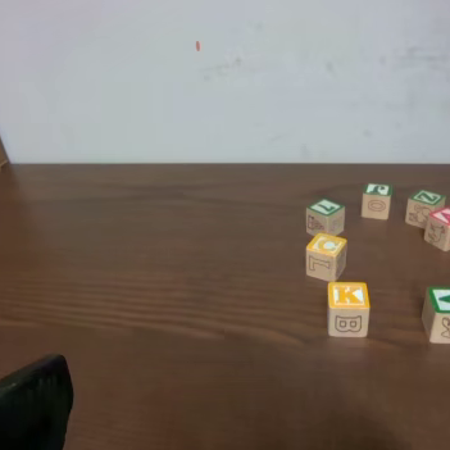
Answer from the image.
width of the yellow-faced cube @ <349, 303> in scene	30 millimetres
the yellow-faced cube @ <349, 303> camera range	311 millimetres
